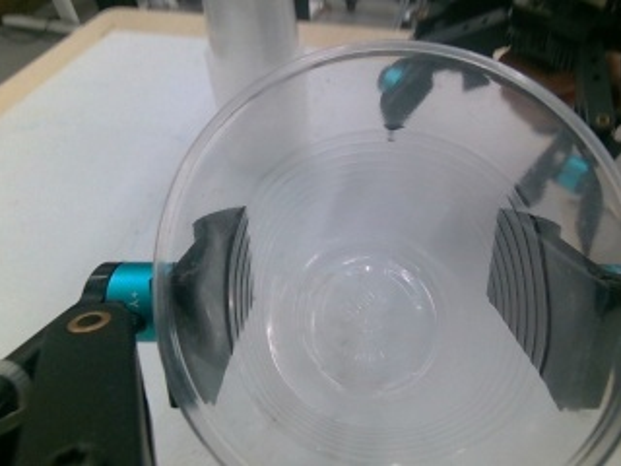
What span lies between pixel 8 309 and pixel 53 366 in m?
0.25

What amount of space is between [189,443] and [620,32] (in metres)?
0.30

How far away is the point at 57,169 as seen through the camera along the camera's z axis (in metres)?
0.36

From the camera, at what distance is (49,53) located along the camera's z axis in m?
0.52

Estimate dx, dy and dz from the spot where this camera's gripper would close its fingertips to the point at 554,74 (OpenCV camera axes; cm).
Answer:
(11.8, -9.4, 11.0)

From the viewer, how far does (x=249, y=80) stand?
0.28 m

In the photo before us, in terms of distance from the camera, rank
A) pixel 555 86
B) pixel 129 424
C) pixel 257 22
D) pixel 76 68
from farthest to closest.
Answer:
pixel 76 68, pixel 257 22, pixel 555 86, pixel 129 424

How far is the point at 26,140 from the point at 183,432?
12.18 inches

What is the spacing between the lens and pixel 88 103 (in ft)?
1.39

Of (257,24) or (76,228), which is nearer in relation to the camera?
(257,24)

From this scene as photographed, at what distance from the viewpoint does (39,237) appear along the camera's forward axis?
1.004ft

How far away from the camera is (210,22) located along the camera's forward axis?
269mm

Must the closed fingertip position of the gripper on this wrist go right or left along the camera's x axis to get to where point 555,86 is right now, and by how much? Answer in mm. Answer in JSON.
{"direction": "right", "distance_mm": 118}

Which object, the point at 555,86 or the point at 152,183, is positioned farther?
the point at 152,183

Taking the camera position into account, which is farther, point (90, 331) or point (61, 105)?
point (61, 105)

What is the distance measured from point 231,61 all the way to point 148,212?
0.13 meters

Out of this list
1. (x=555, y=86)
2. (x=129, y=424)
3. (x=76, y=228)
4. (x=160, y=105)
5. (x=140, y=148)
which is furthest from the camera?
(x=160, y=105)

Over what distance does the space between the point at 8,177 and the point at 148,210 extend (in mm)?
127

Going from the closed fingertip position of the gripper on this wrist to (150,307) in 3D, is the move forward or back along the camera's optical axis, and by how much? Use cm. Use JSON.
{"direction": "back", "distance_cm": 2.4}

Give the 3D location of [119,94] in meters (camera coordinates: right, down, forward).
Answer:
(-0.192, -0.140, 0.433)

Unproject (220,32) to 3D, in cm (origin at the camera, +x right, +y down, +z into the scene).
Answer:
(-5.6, -12.6, 26.8)

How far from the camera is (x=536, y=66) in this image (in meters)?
0.23

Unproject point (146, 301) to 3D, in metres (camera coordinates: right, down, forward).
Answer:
(-0.034, 0.014, 0.089)

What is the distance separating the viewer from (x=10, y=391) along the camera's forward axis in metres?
0.07

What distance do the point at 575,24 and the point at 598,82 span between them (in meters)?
0.03

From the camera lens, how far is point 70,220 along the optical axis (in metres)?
0.32

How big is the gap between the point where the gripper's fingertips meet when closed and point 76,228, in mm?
272
